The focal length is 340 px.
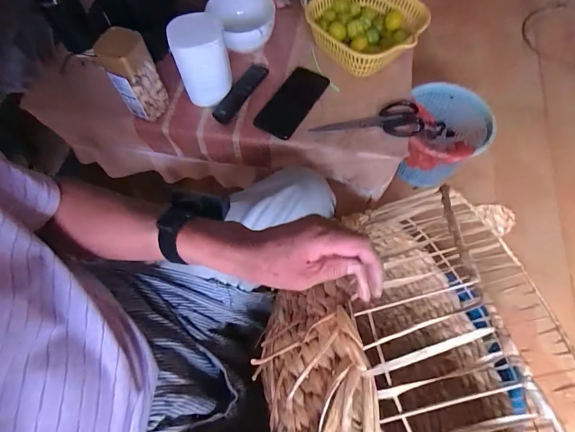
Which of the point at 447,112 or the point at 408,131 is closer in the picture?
the point at 408,131

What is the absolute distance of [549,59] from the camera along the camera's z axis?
127.9 centimetres

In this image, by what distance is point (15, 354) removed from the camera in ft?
0.858

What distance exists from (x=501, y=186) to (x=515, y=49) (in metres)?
0.618

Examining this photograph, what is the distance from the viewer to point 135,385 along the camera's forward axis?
341mm

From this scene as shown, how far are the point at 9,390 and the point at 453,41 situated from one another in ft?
5.455

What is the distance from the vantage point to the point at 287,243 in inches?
12.86

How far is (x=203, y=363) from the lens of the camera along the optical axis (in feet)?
1.557

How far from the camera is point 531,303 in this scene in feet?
2.235

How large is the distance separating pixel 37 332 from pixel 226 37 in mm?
570

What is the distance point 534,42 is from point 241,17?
4.060 feet

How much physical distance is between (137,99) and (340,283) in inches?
17.80

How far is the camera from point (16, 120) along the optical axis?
823 millimetres

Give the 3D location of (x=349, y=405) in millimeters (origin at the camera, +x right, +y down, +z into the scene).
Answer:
(64, 197, 356)

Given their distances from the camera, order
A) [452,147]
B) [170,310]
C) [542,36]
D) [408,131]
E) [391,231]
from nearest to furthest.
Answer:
1. [170,310]
2. [408,131]
3. [391,231]
4. [452,147]
5. [542,36]

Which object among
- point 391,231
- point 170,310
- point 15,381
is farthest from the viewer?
point 391,231

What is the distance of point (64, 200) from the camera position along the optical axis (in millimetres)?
362

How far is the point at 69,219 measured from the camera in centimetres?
36.6

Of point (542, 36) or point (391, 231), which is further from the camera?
point (542, 36)

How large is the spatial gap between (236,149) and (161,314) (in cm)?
32.8

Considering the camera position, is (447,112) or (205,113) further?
(447,112)

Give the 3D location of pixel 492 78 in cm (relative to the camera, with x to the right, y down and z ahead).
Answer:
(84.2, -56.6, 141.1)

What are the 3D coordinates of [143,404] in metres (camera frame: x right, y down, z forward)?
(-0.147, 0.192, 0.350)
